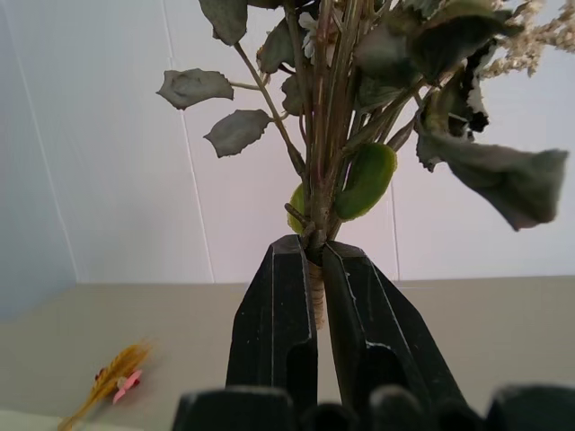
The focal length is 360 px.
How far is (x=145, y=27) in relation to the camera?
2.197 ft

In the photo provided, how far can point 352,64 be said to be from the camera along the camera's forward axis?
0.315 feet

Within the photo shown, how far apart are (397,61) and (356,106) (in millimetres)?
18

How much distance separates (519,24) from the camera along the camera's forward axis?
0.237 ft

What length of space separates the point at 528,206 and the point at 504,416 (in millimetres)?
43

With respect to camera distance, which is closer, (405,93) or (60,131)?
(405,93)

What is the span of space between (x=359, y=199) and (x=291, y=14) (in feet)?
0.187

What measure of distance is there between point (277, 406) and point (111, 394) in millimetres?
476

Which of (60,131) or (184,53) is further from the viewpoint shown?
(60,131)

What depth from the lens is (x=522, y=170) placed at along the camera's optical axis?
0.071 meters

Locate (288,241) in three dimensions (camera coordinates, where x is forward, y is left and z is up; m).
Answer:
(0.096, -0.001, -0.007)

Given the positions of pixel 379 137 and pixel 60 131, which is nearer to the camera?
pixel 379 137

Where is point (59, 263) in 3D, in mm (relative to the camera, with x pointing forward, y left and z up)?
(897, 569, -124)

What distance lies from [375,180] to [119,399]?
0.454 m

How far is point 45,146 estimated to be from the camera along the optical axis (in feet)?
2.673

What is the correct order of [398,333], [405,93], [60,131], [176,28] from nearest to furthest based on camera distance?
1. [398,333]
2. [405,93]
3. [176,28]
4. [60,131]

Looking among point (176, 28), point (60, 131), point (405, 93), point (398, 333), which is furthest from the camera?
point (60, 131)

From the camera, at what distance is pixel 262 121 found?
4.51 inches

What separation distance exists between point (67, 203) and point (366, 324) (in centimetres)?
94.6

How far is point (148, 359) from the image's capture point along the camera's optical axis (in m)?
0.494

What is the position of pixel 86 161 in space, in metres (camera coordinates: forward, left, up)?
(0.796, 0.444, 0.121)

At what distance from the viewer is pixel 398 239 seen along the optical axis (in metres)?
0.648

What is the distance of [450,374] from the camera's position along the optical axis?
0.061 meters
